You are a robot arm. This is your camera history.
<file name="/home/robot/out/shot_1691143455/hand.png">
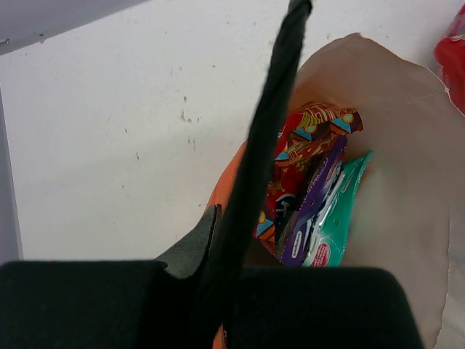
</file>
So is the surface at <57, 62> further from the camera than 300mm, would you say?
yes
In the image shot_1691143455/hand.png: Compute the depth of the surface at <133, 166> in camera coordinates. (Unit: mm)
438mm
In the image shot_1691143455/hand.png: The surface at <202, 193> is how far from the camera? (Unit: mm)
417mm
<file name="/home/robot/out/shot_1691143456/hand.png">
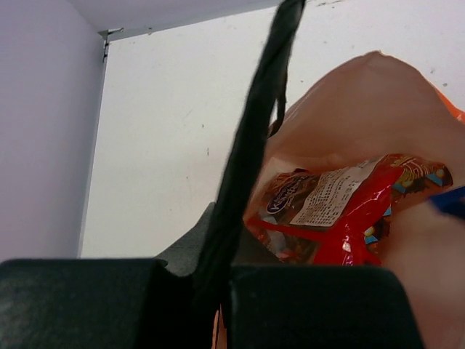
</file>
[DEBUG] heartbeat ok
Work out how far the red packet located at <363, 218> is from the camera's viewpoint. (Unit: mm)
203mm
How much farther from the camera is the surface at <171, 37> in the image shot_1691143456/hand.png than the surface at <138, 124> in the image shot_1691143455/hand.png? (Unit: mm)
93mm
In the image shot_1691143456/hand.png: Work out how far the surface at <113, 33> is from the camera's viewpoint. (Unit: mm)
598mm
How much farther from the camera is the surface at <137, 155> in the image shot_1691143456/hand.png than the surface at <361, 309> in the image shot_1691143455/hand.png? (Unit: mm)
450mm
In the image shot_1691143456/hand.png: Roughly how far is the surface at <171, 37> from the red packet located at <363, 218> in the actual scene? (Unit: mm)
503mm
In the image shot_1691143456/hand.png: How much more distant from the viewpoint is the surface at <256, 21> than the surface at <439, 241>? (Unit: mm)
287mm
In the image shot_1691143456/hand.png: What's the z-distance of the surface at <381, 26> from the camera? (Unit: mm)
450mm
